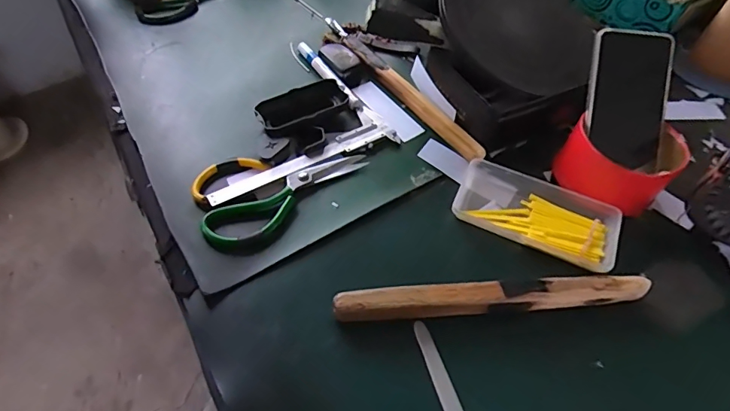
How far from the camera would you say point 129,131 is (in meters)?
0.541

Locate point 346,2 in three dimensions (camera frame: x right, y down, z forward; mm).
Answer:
(-40, -424, 941)

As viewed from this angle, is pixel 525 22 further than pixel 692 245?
Yes

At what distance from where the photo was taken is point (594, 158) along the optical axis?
0.501m

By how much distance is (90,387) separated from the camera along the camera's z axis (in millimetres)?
1078

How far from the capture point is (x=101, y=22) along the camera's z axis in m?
0.684

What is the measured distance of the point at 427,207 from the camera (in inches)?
19.90

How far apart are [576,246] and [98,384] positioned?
3.679 feet

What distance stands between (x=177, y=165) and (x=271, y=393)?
27.7 centimetres

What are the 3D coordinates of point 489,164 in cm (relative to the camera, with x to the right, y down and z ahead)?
(13.7, -4.7, 52.7)

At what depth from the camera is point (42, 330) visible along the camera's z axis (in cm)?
118.3

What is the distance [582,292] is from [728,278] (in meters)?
0.165

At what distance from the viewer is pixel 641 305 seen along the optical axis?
0.454 metres

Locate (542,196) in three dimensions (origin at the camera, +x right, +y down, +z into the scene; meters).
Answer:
(0.190, -0.011, 0.519)

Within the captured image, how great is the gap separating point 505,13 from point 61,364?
1313 millimetres

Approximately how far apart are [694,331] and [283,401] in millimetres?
367

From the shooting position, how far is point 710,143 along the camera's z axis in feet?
1.947

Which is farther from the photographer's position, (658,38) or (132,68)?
(132,68)

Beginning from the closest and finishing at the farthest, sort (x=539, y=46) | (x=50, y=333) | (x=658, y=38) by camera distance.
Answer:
1. (x=658, y=38)
2. (x=539, y=46)
3. (x=50, y=333)

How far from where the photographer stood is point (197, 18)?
71.3cm

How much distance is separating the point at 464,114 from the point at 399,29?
124mm

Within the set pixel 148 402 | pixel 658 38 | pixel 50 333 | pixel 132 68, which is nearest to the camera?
pixel 658 38

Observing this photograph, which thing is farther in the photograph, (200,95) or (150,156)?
(200,95)
